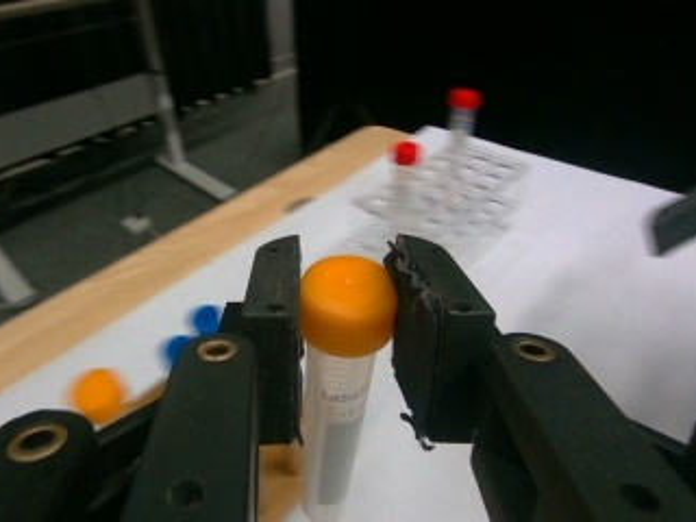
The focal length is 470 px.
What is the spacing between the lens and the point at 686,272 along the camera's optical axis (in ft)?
1.44

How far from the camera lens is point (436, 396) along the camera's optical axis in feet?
0.26

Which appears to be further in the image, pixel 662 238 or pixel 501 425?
pixel 662 238

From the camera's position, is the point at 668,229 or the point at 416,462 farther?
the point at 416,462

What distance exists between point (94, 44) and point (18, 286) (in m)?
1.01

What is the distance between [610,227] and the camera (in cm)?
49.4

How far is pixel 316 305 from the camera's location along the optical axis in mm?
87

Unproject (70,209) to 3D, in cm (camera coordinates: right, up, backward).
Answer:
(-101.6, 18.7, -163.7)

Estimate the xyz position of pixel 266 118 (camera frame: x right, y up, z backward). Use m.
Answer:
(-0.400, 0.692, -2.271)

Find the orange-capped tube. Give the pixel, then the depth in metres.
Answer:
(342, 377), 0.098 metres

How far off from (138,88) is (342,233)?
1497 millimetres

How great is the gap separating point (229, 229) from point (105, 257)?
1100 millimetres

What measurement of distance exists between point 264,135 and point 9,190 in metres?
1.05

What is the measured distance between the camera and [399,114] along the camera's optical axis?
1.48 metres

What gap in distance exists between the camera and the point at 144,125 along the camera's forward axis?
7.138 feet

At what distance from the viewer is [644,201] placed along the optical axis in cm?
52.9

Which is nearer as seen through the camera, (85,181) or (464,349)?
(464,349)

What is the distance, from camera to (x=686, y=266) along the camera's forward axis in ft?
1.47
